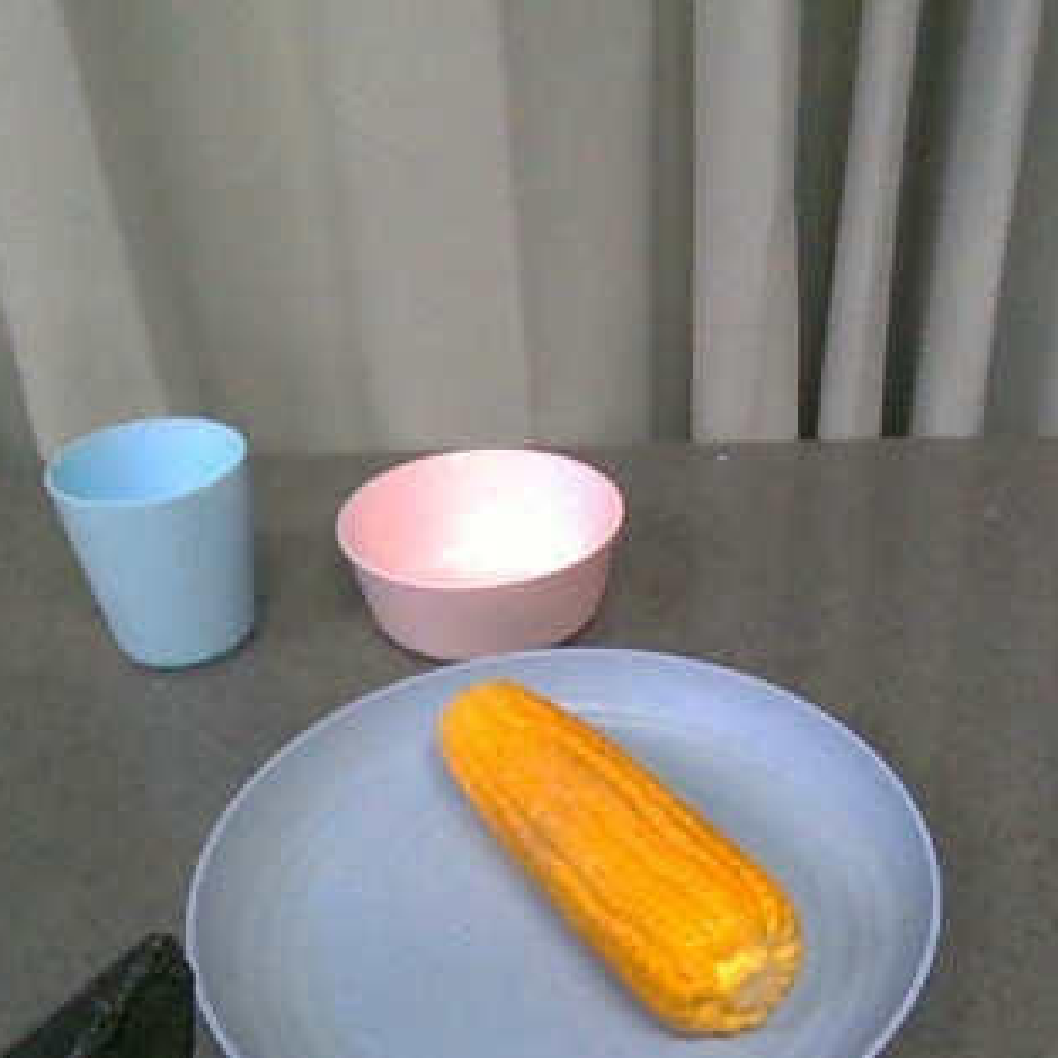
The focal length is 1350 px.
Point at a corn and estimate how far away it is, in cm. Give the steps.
Location: (643, 877)
Edge pixels: (559, 908), (672, 796)
Span in the image = sqrt((672 - 559)^2 + (908 - 796)^2) = 159 px
Physical span ≈ 4.7 cm
Distance from the camera = focal length * physical span / span in the image = 1350 * 4.7 / 159 = 39.9 cm
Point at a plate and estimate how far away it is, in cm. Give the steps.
Location: (403, 995)
Edge pixels: (187, 922), (938, 922)
Span in the image = 938 - 187 = 751 px
Physical span ≈ 21.8 cm
Distance from the camera = focal length * physical span / span in the image = 1350 * 21.8 / 751 = 39.2 cm
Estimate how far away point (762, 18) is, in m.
0.585
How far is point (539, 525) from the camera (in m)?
0.611
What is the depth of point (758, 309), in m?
0.671
